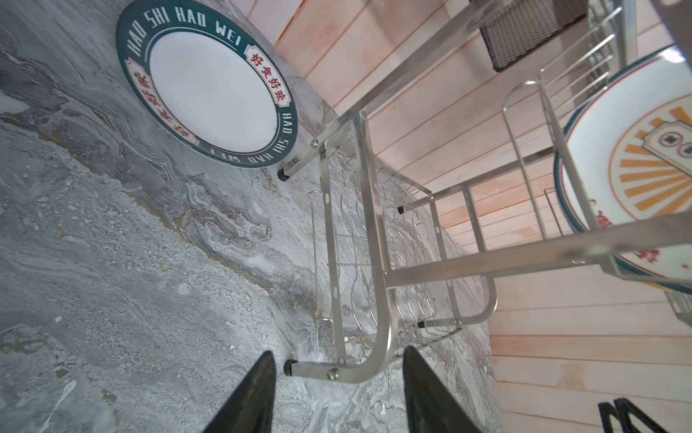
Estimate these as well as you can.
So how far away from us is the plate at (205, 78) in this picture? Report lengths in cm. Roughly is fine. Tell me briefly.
That's 30 centimetres.
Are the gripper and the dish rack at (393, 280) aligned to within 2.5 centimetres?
Nope
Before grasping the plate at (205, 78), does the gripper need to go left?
Yep
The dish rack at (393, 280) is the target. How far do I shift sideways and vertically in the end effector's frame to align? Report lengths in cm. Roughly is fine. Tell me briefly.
You'd move 4 centimetres right and 3 centimetres down.
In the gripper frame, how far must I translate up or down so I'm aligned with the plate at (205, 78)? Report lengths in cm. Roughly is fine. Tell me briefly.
Jog 10 centimetres up.
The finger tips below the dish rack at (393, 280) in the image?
Yep.
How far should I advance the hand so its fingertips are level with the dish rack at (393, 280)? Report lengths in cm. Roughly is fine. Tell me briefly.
I'd say 8 centimetres.
